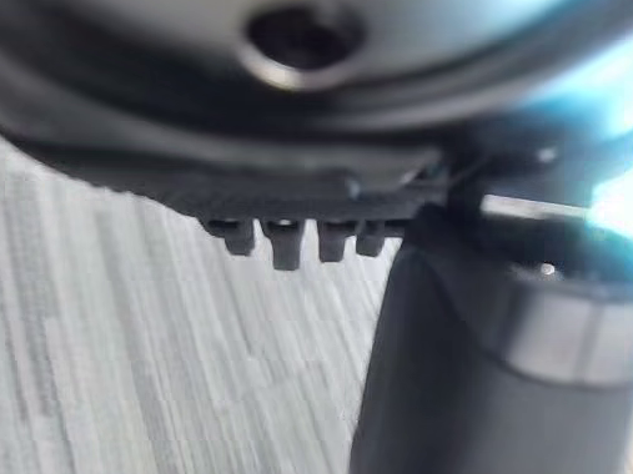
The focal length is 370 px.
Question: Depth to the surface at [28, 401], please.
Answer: Somewhere near 47.4 centimetres.

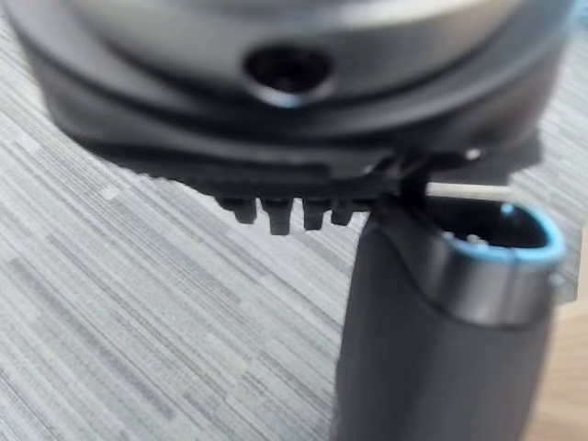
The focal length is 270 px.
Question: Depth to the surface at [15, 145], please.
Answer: Somewhere near 61.2 centimetres.

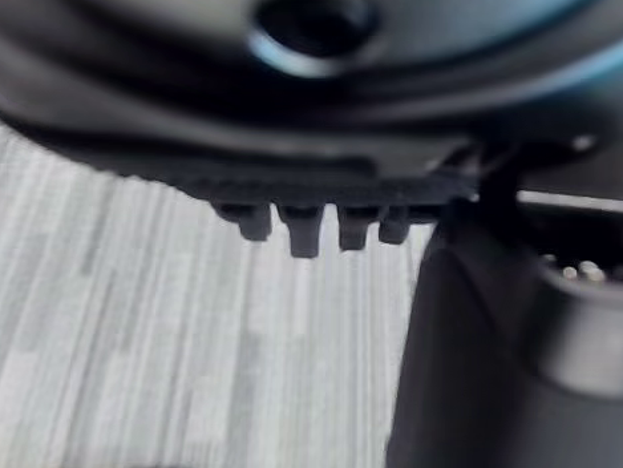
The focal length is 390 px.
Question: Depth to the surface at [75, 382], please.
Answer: Somewhere near 51.0 centimetres.

